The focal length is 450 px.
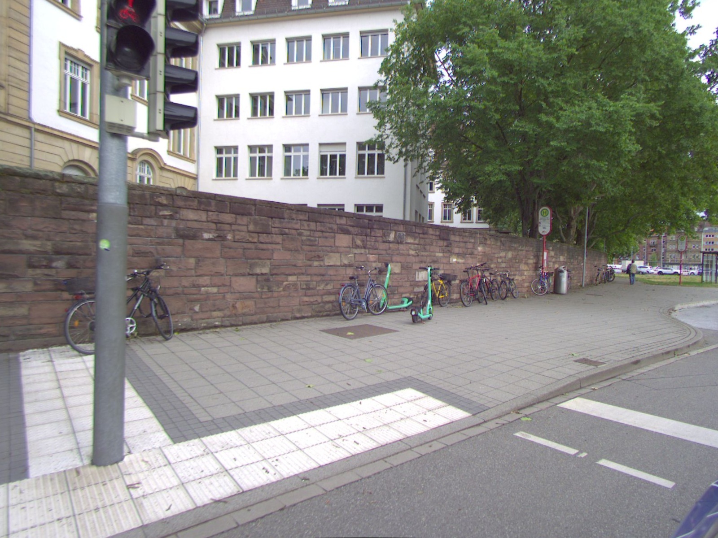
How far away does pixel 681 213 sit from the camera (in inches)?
1220

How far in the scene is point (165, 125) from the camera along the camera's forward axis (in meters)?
3.37

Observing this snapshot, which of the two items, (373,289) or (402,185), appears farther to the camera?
(402,185)

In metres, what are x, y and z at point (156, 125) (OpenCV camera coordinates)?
(-1.47, -1.01, 3.26)

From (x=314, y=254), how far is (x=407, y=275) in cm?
329

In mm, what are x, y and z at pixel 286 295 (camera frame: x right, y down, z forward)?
(-1431, 498, 8825)

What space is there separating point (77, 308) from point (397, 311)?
6594mm

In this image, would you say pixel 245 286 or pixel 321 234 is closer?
pixel 245 286

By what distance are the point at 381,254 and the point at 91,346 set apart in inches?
257

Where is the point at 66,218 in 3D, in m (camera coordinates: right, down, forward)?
(-3.95, -0.65, 6.08)

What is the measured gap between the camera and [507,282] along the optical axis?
16337 mm

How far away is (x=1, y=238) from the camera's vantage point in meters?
5.61

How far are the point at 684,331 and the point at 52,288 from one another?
466 inches

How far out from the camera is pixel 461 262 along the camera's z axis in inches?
543

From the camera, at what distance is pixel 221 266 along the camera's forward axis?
776 cm

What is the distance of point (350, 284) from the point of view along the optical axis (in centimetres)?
935

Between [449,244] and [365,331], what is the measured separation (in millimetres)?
6109

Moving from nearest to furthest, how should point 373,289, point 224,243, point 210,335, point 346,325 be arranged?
point 210,335, point 224,243, point 346,325, point 373,289

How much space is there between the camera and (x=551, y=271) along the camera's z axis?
18.6 metres

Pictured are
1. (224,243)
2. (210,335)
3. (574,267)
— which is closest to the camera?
(210,335)

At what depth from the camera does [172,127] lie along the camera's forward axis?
3453 mm

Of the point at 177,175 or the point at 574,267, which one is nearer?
the point at 574,267

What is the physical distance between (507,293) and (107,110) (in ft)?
50.2
